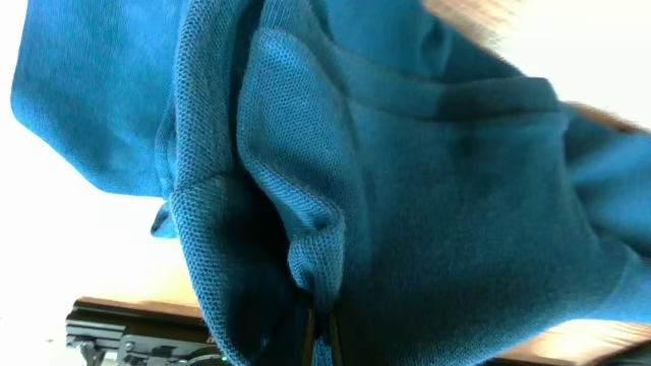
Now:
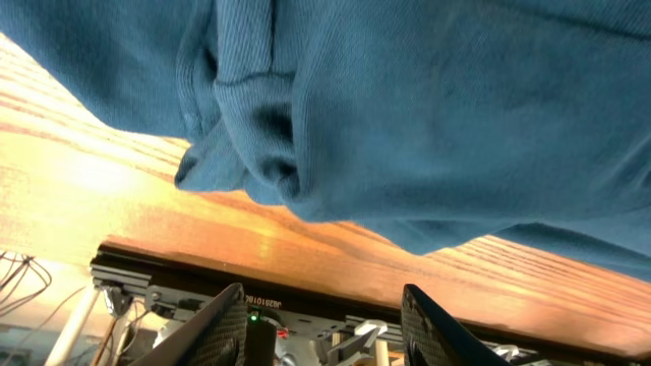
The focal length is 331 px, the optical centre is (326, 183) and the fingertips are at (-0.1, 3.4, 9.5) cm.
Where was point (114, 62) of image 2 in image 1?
[108, 144]
